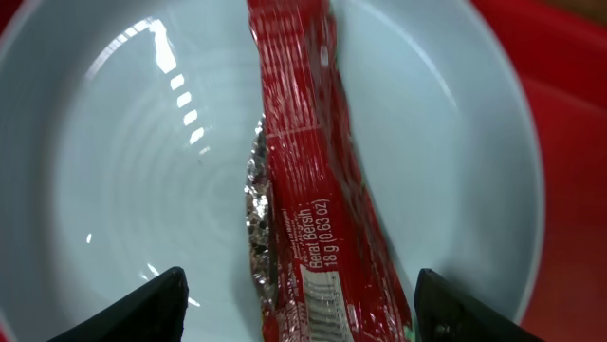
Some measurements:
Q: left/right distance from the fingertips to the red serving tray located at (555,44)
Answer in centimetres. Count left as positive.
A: -8.0
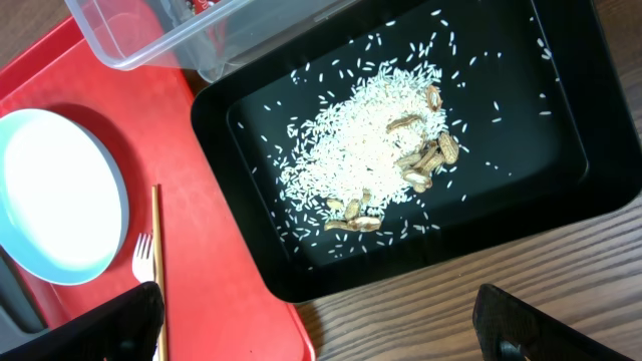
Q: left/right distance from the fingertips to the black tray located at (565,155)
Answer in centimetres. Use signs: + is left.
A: -18.0
